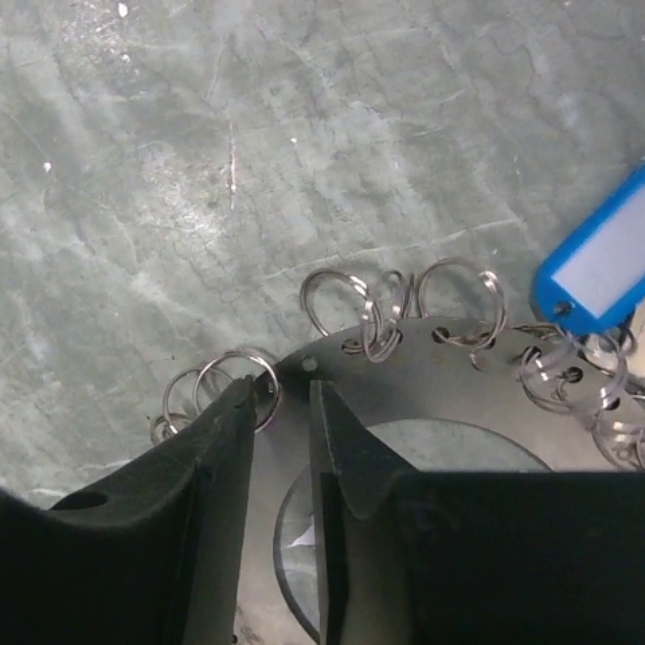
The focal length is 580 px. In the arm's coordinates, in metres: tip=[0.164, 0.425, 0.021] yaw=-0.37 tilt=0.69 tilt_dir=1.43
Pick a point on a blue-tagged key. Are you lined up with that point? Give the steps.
Blue-tagged key: pixel (632, 242)
Where the gripper would land if lowered straight down: (289, 383)
Offset right in the picture ≈ 0.079 m
Offset up in the picture ≈ 0.039 m
Picture right, in the arm's axes = (cos(yaw), sin(yaw)) = (cos(-0.37), sin(-0.37)) = (0.932, -0.362)
Picture up, in the arm's axes = (-sin(yaw), cos(yaw)) = (0.362, 0.932)
Move = offset right × picture right + offset up × picture up = 0.079 × (0.932, -0.362) + 0.039 × (0.362, 0.932) = (0.088, 0.008) m
New position = tip + move = (0.164, 0.425) + (0.088, 0.008) = (0.252, 0.433) m
Length of the move = √(0.088² + 0.008²) = 0.088 m
Lined up (within 0.02 m)? 0.088 ≥ 0.02, so no
